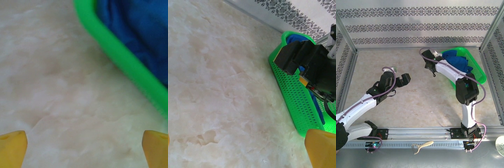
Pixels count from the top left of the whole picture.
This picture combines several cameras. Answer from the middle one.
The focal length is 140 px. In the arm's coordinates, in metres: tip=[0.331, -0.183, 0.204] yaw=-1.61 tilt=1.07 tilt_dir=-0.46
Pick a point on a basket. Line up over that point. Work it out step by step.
Basket: at (296, 101)
Going straight down, the gripper lands at: (168, 146)
Gap right in the image ≈ 0.322 m
Gap up in the image ≈ 0.136 m
Image right, in the arm's axes = (cos(yaw), sin(yaw)) = (cos(-1.61), sin(-1.61)) = (-0.039, -0.999)
Image up, in the arm's axes = (-sin(yaw), cos(yaw)) = (0.999, -0.039)
Move = gap right × image right + gap up × image up = 0.322 × (-0.039, -0.999) + 0.136 × (0.999, -0.039) = (0.123, -0.327) m
New position = tip + move = (0.331, -0.183) + (0.123, -0.327) = (0.454, -0.510) m
Length of the move = √(0.123² + (-0.327)²) = 0.349 m
Lined up before the move (within 0.02 m)? 0.349 ≥ 0.02, so no
